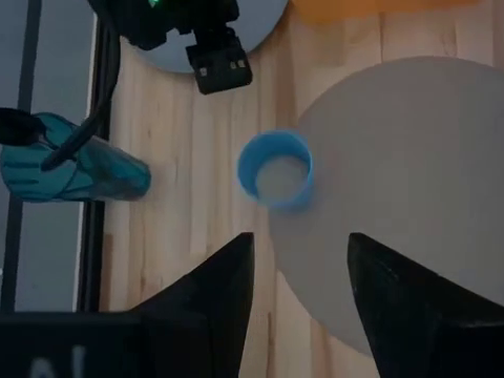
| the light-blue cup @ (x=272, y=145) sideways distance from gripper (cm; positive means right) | -1.6 |
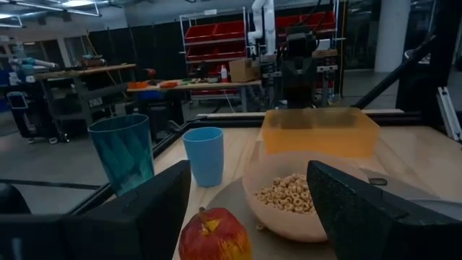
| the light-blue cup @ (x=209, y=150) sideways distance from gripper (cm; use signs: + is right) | -5.2 |
